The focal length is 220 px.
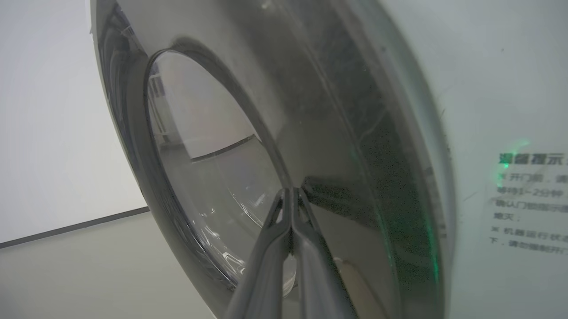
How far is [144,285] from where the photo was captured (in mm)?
770

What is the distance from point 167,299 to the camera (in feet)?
2.28

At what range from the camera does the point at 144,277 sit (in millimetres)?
815

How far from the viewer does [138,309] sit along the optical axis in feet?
2.23

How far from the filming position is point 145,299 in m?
0.71

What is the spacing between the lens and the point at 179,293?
706mm
